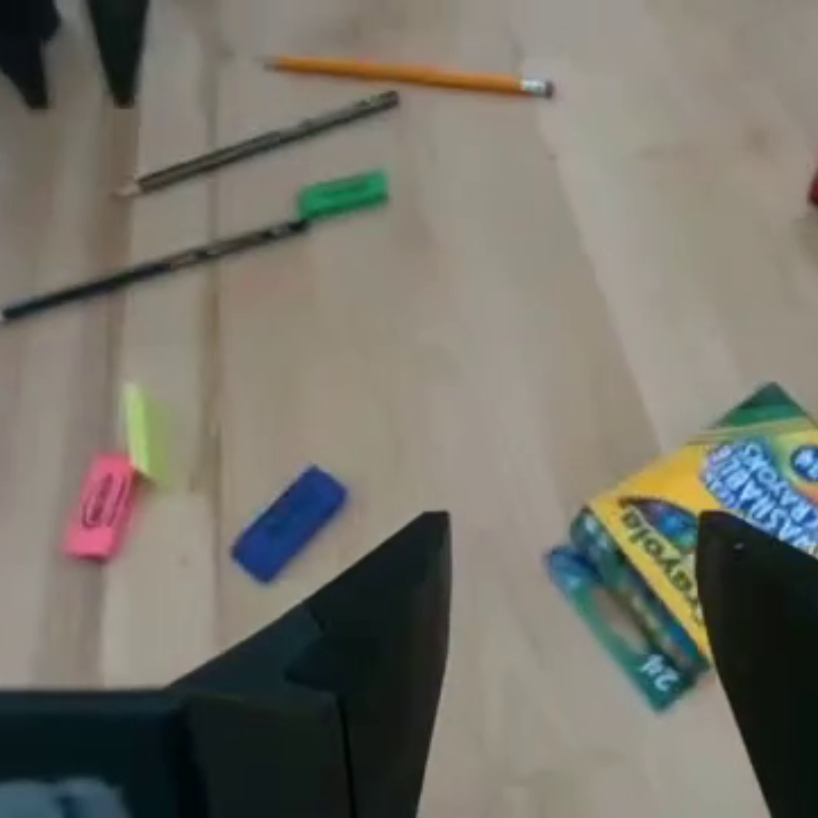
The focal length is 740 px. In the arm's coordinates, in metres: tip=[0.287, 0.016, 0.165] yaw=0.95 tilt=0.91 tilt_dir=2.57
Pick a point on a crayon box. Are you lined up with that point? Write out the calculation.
Crayon box: pixel (703, 482)
Spot straight below the gripper: (569, 728)
Gap right in the picture ≈ 0.055 m
Gap up in the picture ≈ 0.083 m
Picture right, in the arm's axes = (cos(yaw), sin(yaw)) = (cos(0.95), sin(0.95)) = (0.582, 0.813)
Picture up, in the arm's axes = (-sin(yaw), cos(yaw)) = (-0.813, 0.582)
Move = gap right · picture right + gap up · picture up = 0.055 · (0.582, 0.813) + 0.083 · (-0.813, 0.582) = (-0.035, 0.093) m
Target = tip + move = (0.287, 0.016) + (-0.035, 0.093) = (0.252, 0.109) m
Length of the move = √((-0.035)² + 0.093²) = 0.099 m
Lined up (within 0.02 m)? 0.099 ≥ 0.02, so no
